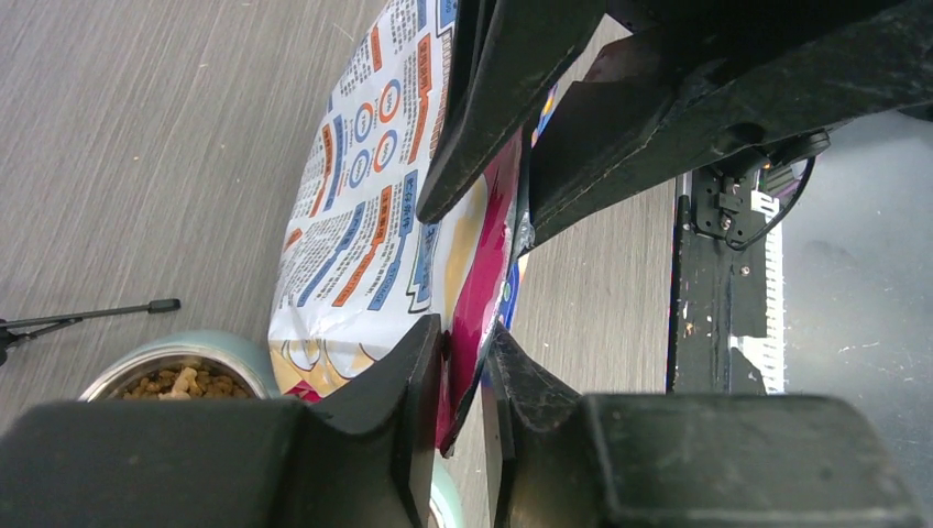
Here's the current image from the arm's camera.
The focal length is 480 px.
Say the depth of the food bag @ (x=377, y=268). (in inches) 8 inches.
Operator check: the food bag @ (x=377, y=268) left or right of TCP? Left.
